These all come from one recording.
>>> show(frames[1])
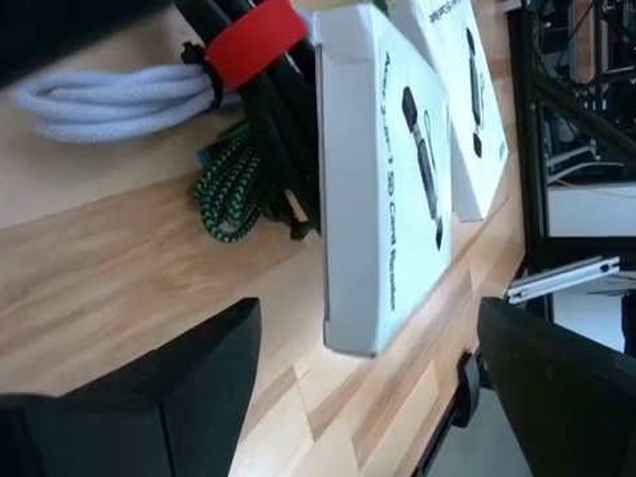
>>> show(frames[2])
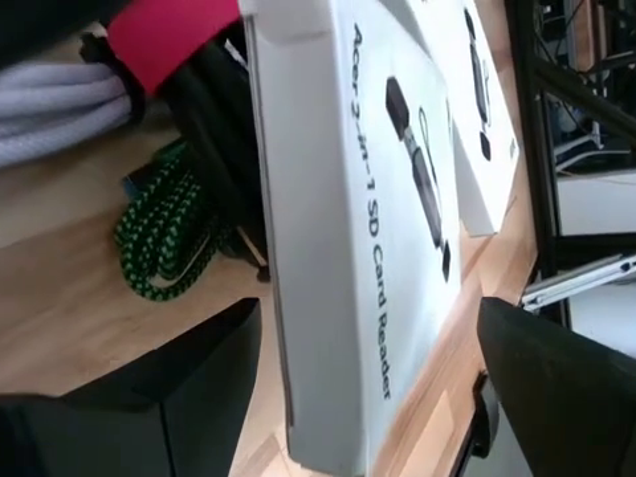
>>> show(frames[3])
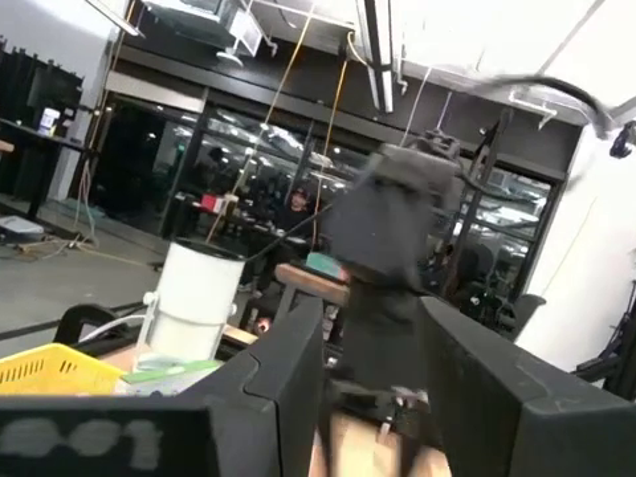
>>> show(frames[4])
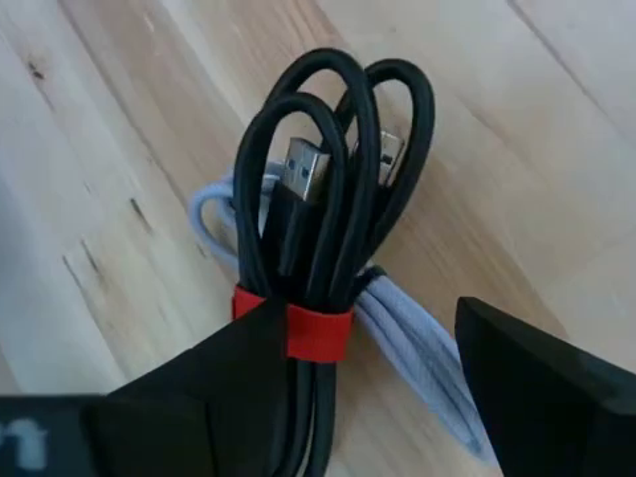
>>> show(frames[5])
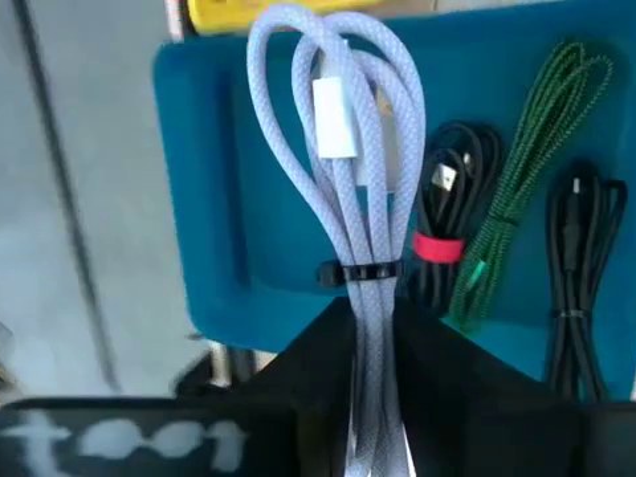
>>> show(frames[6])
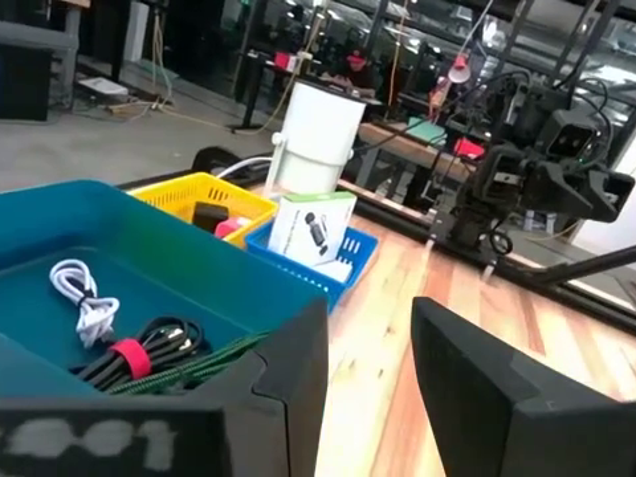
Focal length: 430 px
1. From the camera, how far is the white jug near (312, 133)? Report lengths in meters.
The camera is 0.606 m from the white jug near (312, 133).
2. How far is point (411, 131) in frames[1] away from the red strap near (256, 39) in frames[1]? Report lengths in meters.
That's roughly 0.054 m.
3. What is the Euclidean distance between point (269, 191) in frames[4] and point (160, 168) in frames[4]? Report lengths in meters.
approx 0.057 m
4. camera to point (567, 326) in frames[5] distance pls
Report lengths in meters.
It's about 0.211 m away.
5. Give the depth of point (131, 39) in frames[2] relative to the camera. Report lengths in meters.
The camera is 0.087 m from point (131, 39) in frames[2].
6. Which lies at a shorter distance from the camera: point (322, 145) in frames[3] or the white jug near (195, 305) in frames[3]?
It's the white jug near (195, 305) in frames[3].
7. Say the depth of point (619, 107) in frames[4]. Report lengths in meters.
0.119 m from the camera.
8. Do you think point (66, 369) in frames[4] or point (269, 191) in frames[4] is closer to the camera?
Point (269, 191) in frames[4] sits closer.
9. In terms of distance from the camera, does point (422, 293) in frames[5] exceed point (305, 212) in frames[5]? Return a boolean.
false
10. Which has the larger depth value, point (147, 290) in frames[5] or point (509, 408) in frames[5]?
Point (147, 290) in frames[5] is the farther one.
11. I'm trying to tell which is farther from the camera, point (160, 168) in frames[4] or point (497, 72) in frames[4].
Point (160, 168) in frames[4] is further.
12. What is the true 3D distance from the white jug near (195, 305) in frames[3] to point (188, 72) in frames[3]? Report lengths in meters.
Around 5.359 m.
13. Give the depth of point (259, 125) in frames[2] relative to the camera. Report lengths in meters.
It's roughly 0.073 m from the lens.
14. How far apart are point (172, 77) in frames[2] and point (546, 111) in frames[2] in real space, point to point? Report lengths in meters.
They're about 0.523 m apart.
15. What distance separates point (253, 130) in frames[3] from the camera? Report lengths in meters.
It's 5.172 m away.
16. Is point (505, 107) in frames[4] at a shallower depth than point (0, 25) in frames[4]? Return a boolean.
true
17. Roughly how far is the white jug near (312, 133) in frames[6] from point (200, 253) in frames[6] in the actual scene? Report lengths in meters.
My estimate is 0.290 m.
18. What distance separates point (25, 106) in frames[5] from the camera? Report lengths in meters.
1.743 m from the camera.
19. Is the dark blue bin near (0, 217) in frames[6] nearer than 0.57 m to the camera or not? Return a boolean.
true
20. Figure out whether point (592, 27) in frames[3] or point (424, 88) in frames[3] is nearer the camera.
I'd say point (592, 27) in frames[3].
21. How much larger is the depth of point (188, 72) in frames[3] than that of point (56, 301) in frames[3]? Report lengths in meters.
Point (188, 72) in frames[3] sits 2.222 m further back.
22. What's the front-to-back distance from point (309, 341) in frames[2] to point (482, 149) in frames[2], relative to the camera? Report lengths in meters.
Point (482, 149) in frames[2] sits 0.121 m further back.
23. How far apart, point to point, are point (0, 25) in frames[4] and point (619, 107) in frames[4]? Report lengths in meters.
Best guess: 0.234 m.
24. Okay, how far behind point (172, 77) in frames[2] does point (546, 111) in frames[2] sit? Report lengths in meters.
Around 0.410 m deeper.
